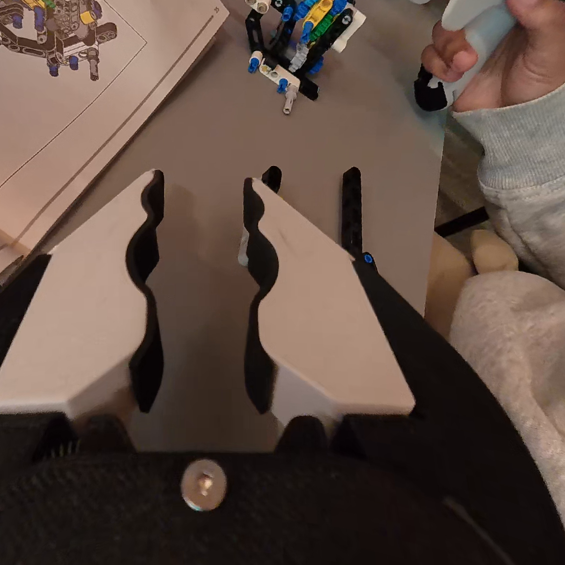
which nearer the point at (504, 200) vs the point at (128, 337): point at (128, 337)
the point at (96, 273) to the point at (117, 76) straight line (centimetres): 13.5
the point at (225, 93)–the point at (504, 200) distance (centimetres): 29.2
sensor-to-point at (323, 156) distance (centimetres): 25.8
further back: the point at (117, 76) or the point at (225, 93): point at (225, 93)
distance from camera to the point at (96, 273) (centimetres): 8.4
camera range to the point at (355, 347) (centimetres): 8.0
